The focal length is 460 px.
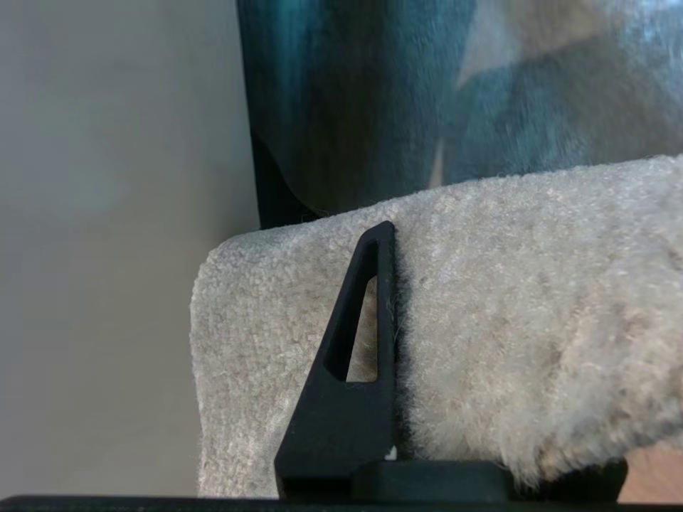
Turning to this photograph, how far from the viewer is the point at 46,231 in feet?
0.570

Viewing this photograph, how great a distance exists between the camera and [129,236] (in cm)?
19.4

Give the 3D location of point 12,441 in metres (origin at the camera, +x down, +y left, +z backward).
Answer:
(0.090, 0.159, -0.240)

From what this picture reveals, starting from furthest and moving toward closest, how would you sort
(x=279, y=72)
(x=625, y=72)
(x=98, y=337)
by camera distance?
(x=279, y=72) → (x=98, y=337) → (x=625, y=72)

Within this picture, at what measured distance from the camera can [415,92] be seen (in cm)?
29.2

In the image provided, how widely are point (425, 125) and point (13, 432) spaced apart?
0.915 ft

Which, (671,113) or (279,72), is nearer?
(671,113)

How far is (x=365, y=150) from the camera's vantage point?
14.71 inches

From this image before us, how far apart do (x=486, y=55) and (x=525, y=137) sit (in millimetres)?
48

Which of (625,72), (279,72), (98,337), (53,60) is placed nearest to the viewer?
(53,60)

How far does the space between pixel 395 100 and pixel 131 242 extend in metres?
0.198

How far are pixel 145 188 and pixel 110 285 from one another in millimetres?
51

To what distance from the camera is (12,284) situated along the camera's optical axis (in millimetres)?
181

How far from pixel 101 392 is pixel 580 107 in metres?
0.276

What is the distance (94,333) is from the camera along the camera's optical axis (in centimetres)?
22.0

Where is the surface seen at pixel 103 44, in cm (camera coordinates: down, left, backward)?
(-6.2, 6.9, -14.2)

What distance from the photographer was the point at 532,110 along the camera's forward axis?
0.723 feet

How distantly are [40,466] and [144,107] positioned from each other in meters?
0.217

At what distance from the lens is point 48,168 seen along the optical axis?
159 mm

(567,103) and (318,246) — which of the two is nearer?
(318,246)

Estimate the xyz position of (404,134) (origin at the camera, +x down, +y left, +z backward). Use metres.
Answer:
(-0.085, -0.045, -0.319)

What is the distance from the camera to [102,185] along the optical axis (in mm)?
173

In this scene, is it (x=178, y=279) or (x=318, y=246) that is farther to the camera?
(x=178, y=279)
